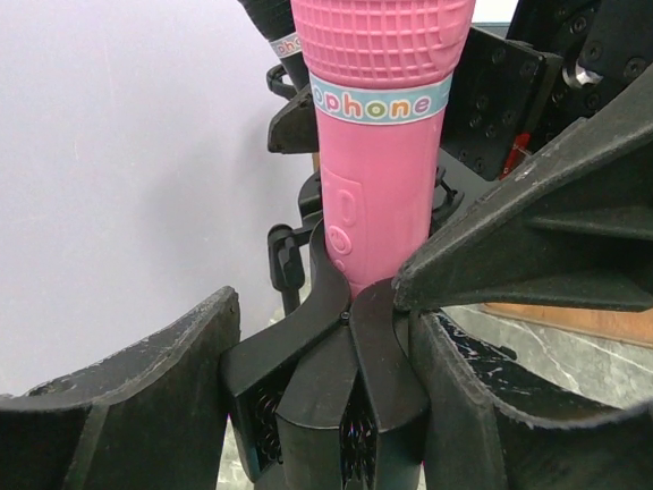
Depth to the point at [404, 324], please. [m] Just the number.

0.136

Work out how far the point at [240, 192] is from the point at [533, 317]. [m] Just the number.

0.366

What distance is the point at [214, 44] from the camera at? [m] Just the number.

0.454

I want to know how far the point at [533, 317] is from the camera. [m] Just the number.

0.566

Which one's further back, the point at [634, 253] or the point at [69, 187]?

point at [69, 187]

